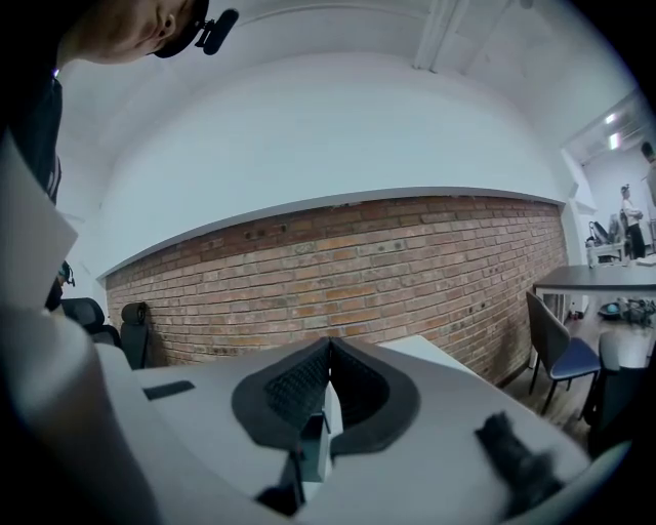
the brick wall seen at [390, 256] depth (from camera) - 70.5 cm
Euclidean distance the brick wall seen at [390, 256] to pixel [311, 231] - 39.4 cm
depth reading for pixel [384, 275] - 69.8 cm
farther from lens, pixel [400, 188] or pixel [311, 231] - pixel [311, 231]
real distance pixel [400, 188] to pixel [343, 321] - 64.3 cm
direct distance pixel [219, 339]–pixel [372, 143] - 128.6 cm
point-to-point distance pixel [378, 129]–pixel [384, 275] - 73.9 cm
pixel [219, 339] depth (from camera) - 69.5 cm
